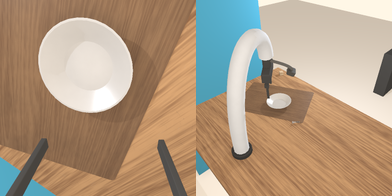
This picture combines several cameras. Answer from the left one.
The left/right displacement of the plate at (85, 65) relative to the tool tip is 3.4 centimeters left.
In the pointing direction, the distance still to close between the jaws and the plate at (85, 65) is 12.8 centimeters.
